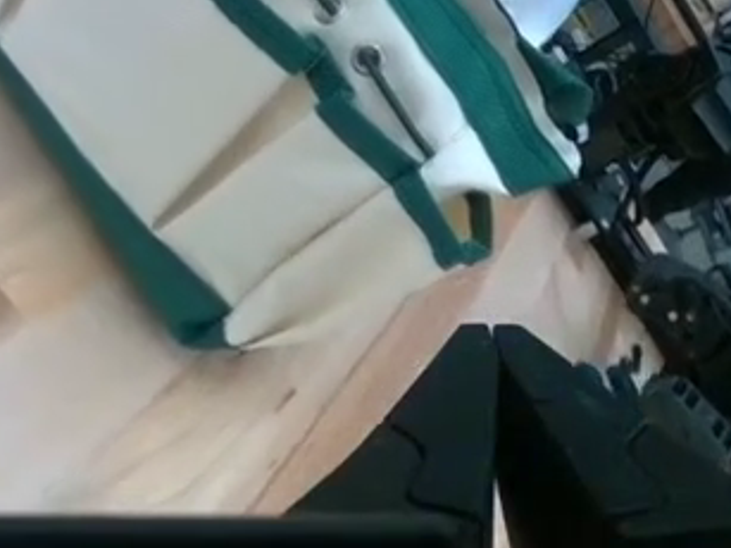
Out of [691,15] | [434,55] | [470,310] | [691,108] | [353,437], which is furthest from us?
[691,15]

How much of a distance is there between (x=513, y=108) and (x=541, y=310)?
0.339 meters

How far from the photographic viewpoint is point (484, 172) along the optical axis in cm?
24.4

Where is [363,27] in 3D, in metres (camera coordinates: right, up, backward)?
(0.000, 0.075, -0.232)

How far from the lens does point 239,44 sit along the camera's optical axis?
23.6cm

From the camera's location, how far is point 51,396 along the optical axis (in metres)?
0.260

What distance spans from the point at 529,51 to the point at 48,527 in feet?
0.901

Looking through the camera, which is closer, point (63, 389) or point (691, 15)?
point (63, 389)

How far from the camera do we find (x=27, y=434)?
0.250 meters

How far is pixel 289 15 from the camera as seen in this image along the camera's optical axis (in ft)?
0.760

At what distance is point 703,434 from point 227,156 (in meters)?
0.518

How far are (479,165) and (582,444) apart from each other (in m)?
0.181

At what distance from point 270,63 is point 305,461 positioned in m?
0.173

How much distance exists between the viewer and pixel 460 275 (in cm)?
48.8

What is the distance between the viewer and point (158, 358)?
0.296 meters

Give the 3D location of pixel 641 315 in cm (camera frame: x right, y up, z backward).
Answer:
(25.5, -3.8, -69.5)

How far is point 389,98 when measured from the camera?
9.29 inches

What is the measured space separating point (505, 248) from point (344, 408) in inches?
9.33

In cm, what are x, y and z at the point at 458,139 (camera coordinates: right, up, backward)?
(2.9, 4.2, -23.9)

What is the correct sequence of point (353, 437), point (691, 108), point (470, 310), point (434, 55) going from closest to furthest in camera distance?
point (434, 55) → point (353, 437) → point (470, 310) → point (691, 108)

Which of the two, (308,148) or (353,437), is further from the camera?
(353,437)

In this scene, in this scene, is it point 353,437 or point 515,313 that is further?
point 515,313

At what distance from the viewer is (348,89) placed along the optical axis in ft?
0.768
